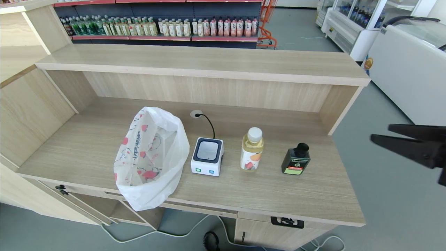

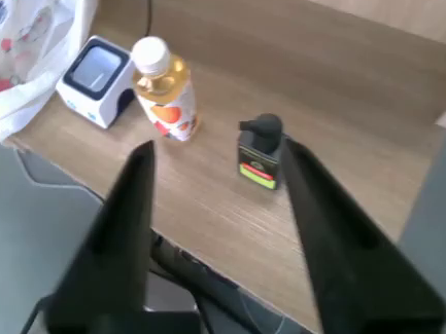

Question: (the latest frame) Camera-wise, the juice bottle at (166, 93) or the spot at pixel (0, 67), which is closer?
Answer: juice bottle at (166, 93)

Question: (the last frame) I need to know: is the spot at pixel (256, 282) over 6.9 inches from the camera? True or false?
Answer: true

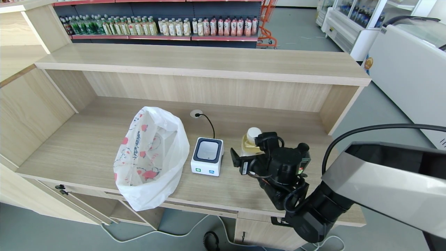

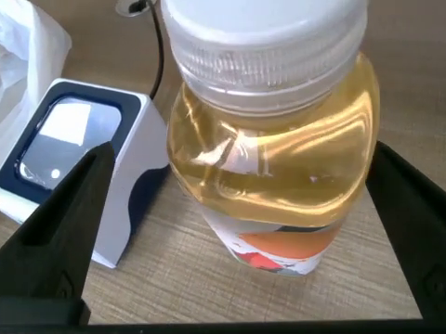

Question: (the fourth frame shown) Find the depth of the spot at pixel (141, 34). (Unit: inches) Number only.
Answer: 14

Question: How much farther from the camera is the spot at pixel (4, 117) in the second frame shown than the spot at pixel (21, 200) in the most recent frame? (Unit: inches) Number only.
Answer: 13

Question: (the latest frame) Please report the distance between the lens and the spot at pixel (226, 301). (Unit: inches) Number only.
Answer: 8

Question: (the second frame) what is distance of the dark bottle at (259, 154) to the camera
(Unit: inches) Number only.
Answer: 15

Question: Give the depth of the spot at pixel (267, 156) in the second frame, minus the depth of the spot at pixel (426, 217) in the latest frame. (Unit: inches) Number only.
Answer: 12

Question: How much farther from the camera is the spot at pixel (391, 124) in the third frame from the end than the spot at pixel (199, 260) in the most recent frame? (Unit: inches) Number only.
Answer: 12

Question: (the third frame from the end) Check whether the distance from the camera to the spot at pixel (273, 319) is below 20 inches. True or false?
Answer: false

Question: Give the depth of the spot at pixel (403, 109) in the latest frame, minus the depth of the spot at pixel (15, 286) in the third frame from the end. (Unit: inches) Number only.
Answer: -36

